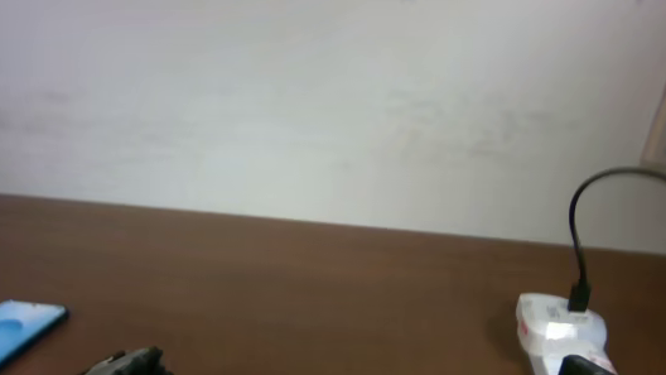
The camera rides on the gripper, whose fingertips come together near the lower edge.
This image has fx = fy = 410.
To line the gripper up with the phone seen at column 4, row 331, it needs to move 340 millimeters left.
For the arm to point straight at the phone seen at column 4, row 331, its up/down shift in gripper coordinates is 181 millimeters down.
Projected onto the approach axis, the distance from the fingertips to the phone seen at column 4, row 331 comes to 231 millimeters.
